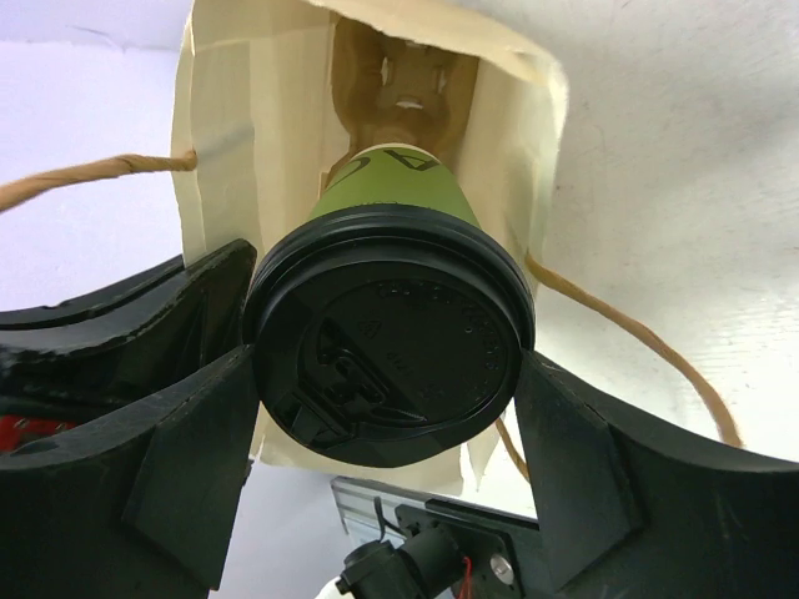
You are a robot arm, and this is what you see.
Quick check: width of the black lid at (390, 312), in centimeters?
7.9 cm.

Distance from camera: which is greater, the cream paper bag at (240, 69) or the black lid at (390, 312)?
The cream paper bag.

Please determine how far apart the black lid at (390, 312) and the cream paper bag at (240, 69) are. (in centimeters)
13.7 cm.

